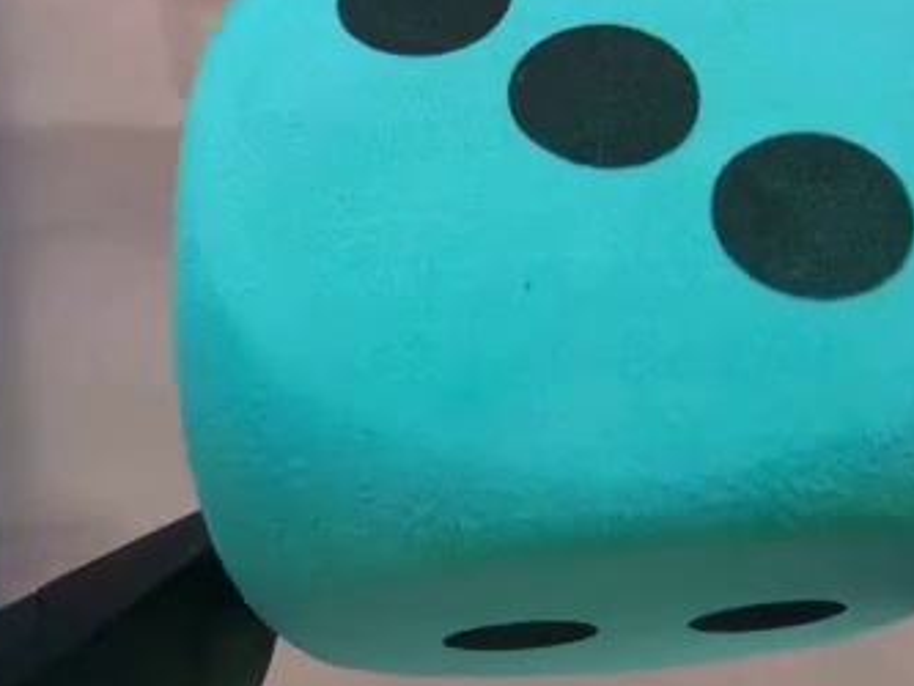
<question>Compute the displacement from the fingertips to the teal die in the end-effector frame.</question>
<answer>Left: 0.2 inches; up: 1.5 inches; back: 1.1 inches.</answer>
